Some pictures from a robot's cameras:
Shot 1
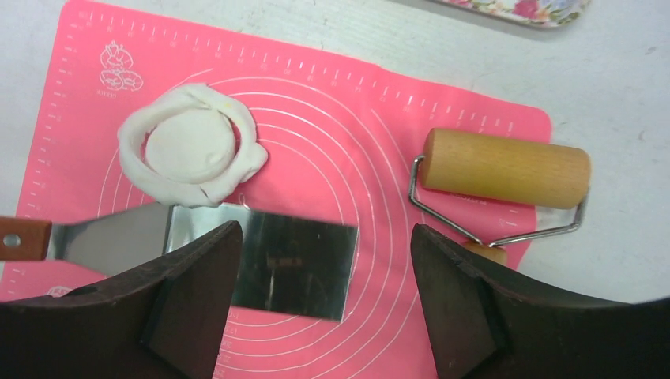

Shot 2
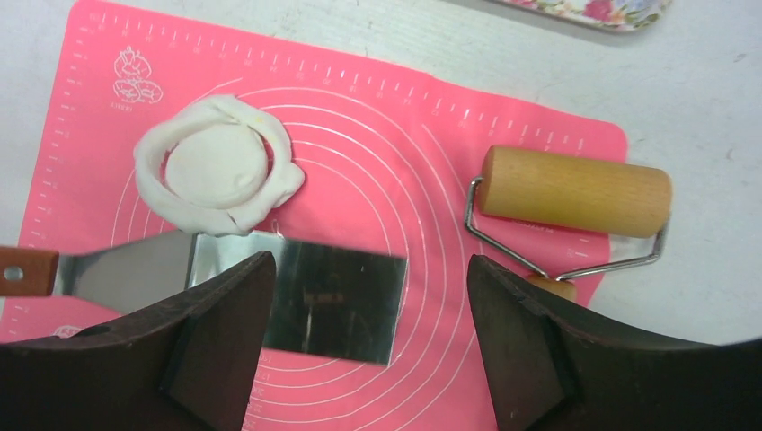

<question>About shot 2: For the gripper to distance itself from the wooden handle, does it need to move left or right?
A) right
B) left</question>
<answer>A</answer>
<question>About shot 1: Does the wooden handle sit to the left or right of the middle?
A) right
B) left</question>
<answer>B</answer>
